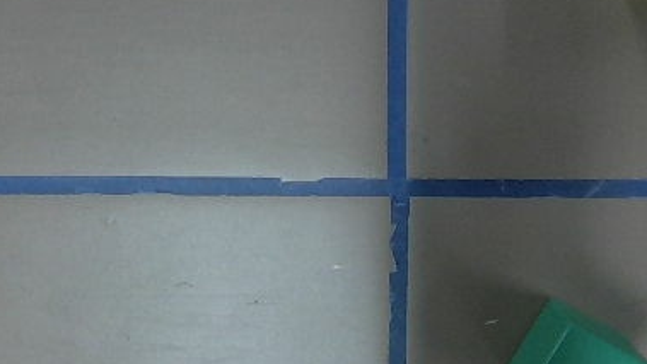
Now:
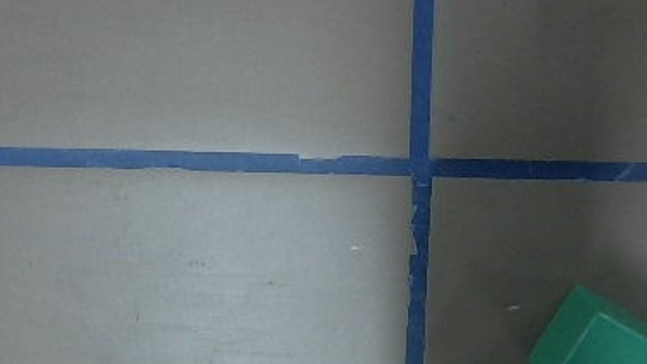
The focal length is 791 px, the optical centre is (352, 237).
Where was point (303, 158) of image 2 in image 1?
[284, 181]
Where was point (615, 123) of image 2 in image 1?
[583, 142]
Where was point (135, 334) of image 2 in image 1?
[126, 354]
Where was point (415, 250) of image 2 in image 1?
[395, 268]
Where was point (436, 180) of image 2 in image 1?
[413, 200]
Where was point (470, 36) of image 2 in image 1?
[442, 62]
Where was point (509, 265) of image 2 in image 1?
[486, 280]
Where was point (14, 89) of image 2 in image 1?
[5, 120]
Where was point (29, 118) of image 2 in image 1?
[21, 148]
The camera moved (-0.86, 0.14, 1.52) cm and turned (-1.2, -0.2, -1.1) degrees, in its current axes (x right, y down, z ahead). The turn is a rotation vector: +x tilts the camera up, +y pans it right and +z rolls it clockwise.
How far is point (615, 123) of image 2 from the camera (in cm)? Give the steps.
Same point in image 1: (583, 142)
Lens distortion: small
With the camera's turn undone = (583, 142) rotated by (1.2, 0.2, 1.1) degrees = (589, 130)
Shift in x = 589 - 615 = -26 px
Pixels from centre = 589 - 352 = 237 px
Depth = (focal length * move right - pixels from centre * move ahead) / shift = (791 * (-0.86) - 237 * 1.52) / (-26) = (-680.26 - 360.24) / (-26) = -1040.5 / (-26) = 40.0 cm
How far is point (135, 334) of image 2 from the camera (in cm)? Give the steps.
Same point in image 1: (126, 354)
Lens distortion: small
With the camera's turn undone = (126, 354) rotated by (1.2, 0.2, 1.1) degrees = (128, 333)
Shift in x = 128 - 135 = -7 px, too small to triangulate
Depth: about 43.3 cm
